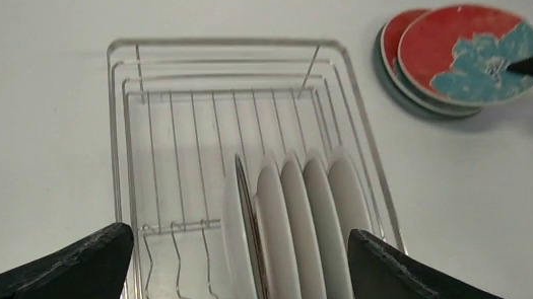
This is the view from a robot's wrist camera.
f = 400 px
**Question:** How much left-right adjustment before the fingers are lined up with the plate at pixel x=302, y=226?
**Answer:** right 1.8 in

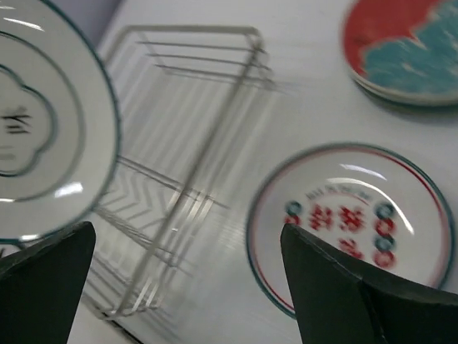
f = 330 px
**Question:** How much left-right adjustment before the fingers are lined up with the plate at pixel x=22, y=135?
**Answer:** left 5.3 in

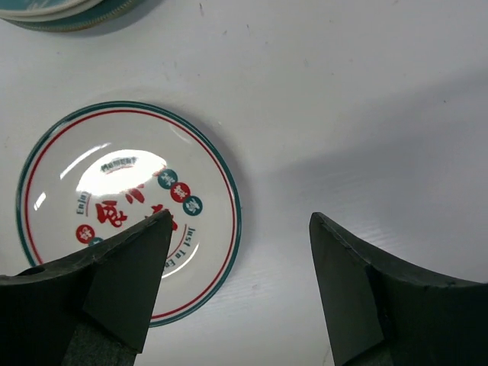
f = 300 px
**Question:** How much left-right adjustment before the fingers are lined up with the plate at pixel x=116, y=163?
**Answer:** left 4.6 in

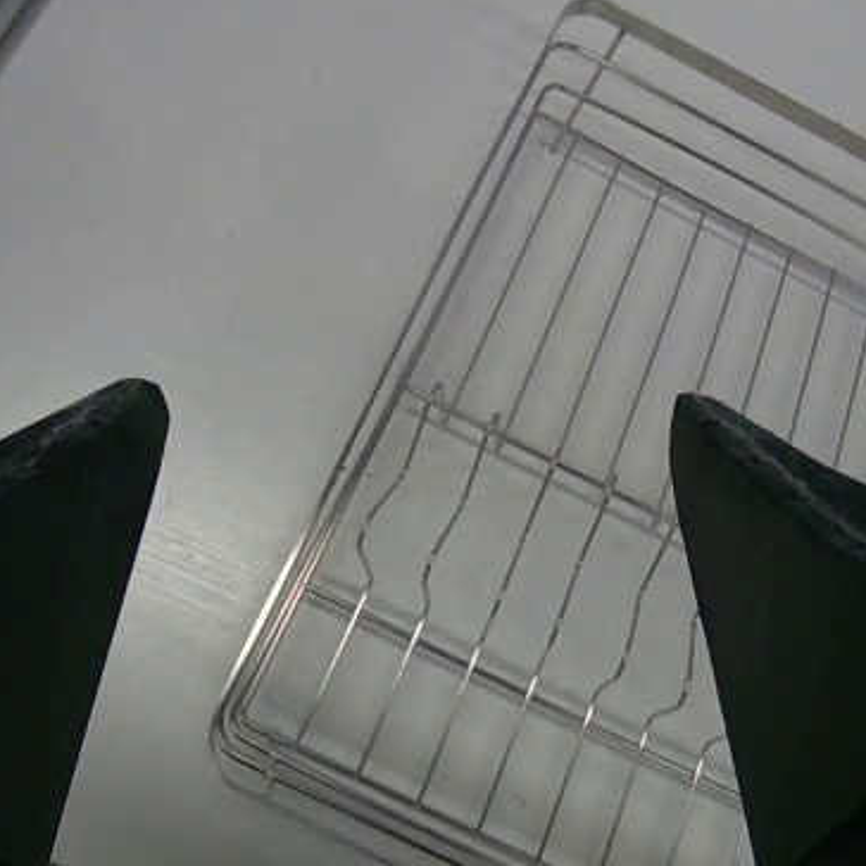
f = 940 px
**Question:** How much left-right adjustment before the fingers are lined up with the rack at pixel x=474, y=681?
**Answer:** right 0.7 in

